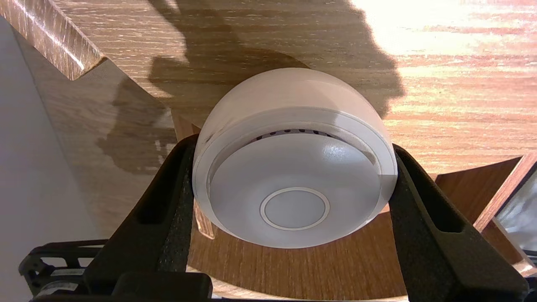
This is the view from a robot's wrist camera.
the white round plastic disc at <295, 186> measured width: 66 mm.
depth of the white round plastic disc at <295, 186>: 103 mm.
